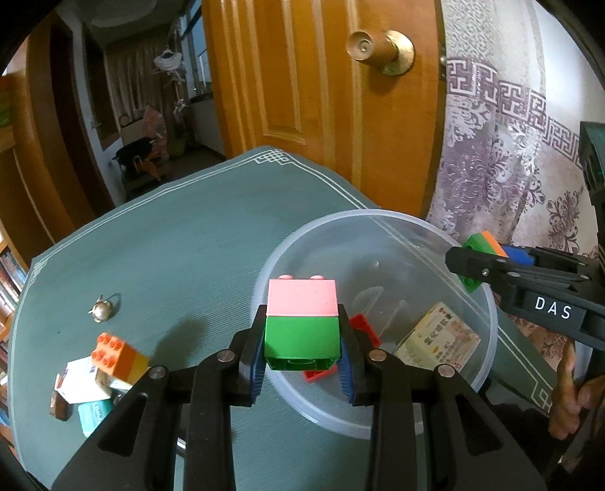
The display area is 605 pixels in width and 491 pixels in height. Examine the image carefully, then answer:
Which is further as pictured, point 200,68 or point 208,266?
point 200,68

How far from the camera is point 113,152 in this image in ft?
6.510

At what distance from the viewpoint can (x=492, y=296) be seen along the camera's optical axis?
16.4 cm

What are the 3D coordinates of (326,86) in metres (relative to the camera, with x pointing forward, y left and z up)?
(0.340, -0.051, 0.298)

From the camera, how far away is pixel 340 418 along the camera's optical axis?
12.0cm

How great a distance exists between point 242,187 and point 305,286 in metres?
0.345

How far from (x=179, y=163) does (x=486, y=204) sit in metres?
3.588

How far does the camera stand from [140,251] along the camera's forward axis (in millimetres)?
296

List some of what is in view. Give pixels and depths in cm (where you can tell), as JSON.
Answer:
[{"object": "clear plastic bowl", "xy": [488, 351]}, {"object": "teal packet", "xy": [93, 416]}, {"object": "wooden door", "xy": [303, 94], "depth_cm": 39.8}, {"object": "white box", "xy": [78, 385]}, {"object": "green worktop", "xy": [182, 242], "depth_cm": 30.4}]

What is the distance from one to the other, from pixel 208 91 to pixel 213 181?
3.262m

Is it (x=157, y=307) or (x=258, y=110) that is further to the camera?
(x=258, y=110)

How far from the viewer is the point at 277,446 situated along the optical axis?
0.129 m

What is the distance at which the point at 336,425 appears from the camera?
117 millimetres

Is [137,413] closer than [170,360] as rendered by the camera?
Yes

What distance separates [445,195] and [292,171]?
288 millimetres

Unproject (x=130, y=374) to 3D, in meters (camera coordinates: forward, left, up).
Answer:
(0.129, 0.134, -0.098)

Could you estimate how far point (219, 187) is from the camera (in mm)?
413

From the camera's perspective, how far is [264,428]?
0.462 ft
